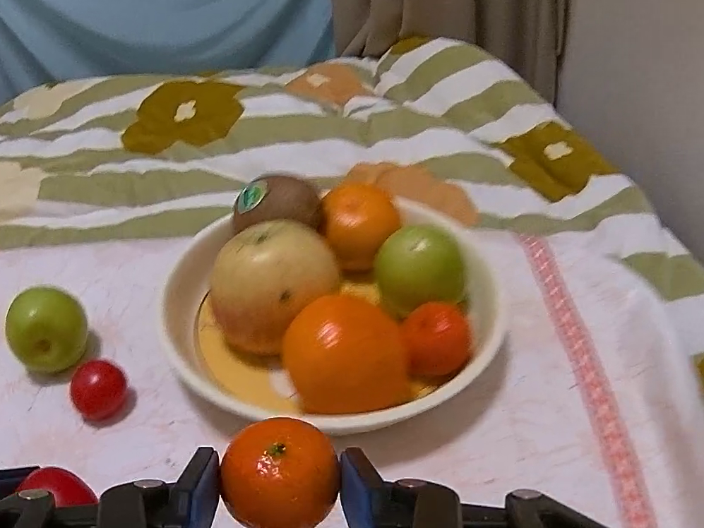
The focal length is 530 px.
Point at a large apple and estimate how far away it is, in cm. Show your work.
Location: (273, 286)
Edges: (222, 332), (315, 231)
Size in pixels = sqrt((315 - 222)**2 + (332 - 231)**2) = 137 px
Actual size ~ 7.3 cm
Distance from the camera = focal length * actual size / size in pixels = 530 * 7.3 / 137 = 28.2 cm
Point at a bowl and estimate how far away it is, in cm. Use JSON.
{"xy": [487, 325], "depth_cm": 26.8}
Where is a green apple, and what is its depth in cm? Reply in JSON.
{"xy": [420, 272], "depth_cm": 27.6}
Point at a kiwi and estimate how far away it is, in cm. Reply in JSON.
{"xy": [279, 202], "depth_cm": 30.6}
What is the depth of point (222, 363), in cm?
29.6
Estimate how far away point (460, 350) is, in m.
0.254
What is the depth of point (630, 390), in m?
0.256
